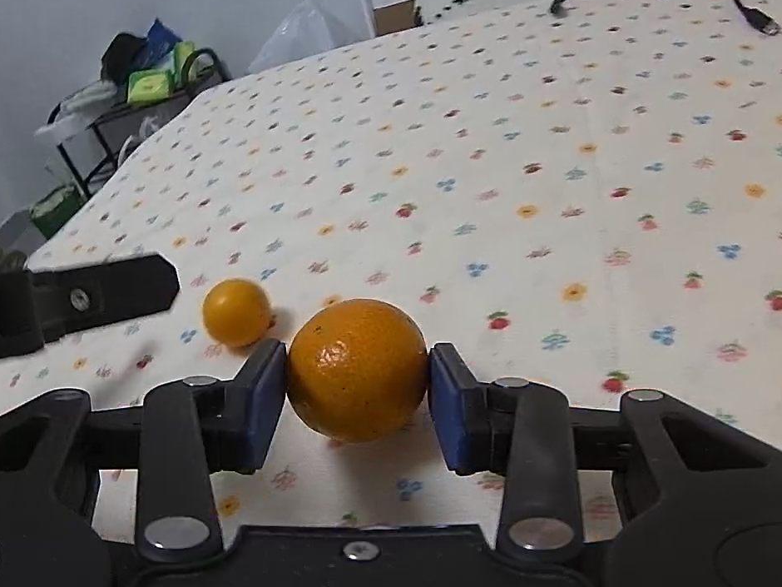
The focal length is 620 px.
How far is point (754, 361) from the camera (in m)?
0.139
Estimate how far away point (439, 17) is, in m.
0.783
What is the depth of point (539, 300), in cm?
19.1
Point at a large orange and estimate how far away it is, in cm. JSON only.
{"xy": [358, 355], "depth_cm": 12.8}
